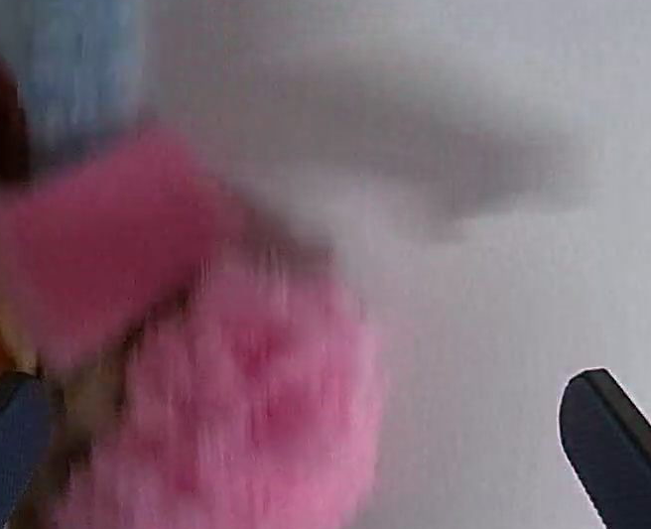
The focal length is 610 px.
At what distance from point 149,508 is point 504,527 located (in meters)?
0.115

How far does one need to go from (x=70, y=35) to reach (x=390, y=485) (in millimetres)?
186

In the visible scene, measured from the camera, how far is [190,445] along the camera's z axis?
13.3 centimetres

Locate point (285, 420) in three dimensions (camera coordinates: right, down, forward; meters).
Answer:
(-0.009, 0.036, 0.139)

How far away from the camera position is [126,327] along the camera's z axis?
0.513 ft

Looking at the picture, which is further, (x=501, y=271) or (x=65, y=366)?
(x=501, y=271)

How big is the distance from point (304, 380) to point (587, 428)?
6.9cm

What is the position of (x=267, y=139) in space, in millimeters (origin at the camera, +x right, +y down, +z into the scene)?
(-17, -37, 181)

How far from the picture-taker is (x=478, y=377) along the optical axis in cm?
17.7

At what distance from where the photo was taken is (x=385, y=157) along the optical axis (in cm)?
17.3

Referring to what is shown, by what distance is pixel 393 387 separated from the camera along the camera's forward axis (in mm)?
184

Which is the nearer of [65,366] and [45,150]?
[65,366]

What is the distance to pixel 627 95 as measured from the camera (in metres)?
0.152

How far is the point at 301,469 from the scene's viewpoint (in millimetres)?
140

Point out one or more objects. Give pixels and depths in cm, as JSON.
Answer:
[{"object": "fluffy pink pom-pom", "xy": [220, 469], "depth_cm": 13.2}]

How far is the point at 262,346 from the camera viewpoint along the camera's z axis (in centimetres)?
14.4

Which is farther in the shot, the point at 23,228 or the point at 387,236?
the point at 387,236

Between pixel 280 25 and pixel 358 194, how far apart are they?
5.6 centimetres
